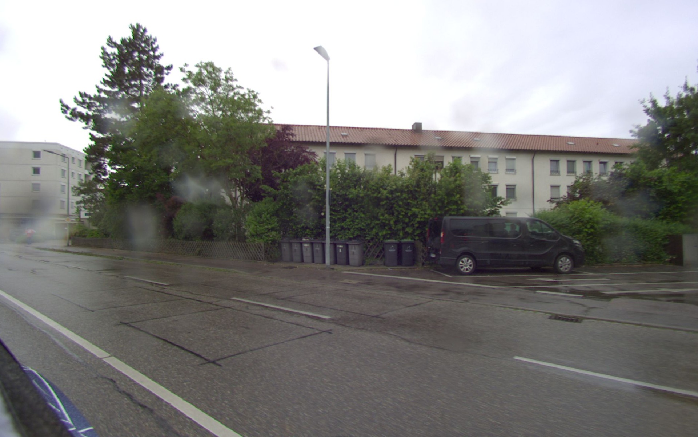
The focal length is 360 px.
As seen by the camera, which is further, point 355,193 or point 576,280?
point 355,193

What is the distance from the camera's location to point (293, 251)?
53.2 feet

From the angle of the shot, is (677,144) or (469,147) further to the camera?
(469,147)

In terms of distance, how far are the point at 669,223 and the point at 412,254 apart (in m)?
11.5

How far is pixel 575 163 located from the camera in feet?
122

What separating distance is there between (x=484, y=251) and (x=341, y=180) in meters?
6.91

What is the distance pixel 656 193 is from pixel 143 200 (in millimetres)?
27051

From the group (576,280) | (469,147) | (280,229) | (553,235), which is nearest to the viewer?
(576,280)

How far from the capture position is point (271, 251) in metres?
16.6

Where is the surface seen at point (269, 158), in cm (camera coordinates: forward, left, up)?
(2349, 482, 370)

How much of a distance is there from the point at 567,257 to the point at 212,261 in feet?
48.7

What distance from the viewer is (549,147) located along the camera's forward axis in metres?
36.8

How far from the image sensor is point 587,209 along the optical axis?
15112 mm

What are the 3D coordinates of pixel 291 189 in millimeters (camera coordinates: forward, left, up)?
(16958, 2466, 1267)

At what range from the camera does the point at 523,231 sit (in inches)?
485

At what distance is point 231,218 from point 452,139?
26.3m

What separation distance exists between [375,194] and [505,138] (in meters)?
30.1

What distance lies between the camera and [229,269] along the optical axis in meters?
14.1

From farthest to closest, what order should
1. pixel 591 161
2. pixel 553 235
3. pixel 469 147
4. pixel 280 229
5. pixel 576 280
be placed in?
pixel 591 161 → pixel 469 147 → pixel 280 229 → pixel 553 235 → pixel 576 280

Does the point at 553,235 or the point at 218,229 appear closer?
the point at 553,235

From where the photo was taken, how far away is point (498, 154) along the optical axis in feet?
118

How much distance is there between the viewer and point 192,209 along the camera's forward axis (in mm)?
20039

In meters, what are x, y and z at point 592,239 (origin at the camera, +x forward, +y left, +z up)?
(14.78, -10.16, -0.88)
